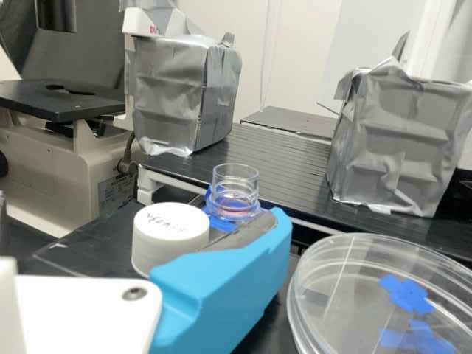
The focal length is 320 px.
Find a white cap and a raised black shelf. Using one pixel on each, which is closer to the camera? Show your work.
White cap: at (170, 237), depth ~ 15.3 cm
Raised black shelf: at (284, 173), depth ~ 34.2 cm
Compare the depths: 15.3 < 34.2
Closer to the camera: white cap
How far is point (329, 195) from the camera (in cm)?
30.5
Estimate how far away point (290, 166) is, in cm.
36.8
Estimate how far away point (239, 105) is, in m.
1.193
